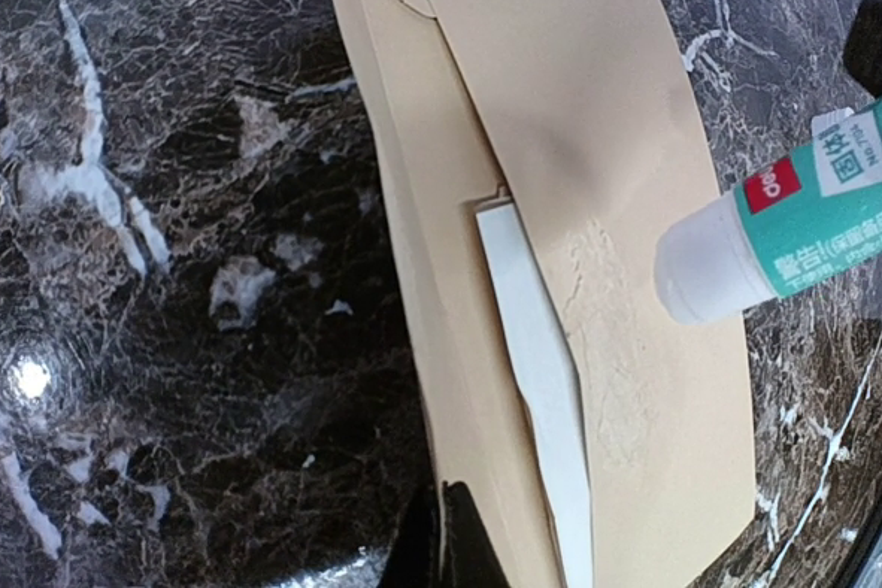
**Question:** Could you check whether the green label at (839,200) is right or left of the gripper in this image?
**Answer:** Right.

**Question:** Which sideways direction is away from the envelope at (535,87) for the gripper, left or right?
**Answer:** Left.

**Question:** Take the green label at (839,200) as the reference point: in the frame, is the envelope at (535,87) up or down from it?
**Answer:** Up.

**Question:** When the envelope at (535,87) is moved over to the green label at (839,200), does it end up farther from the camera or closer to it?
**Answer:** Closer.

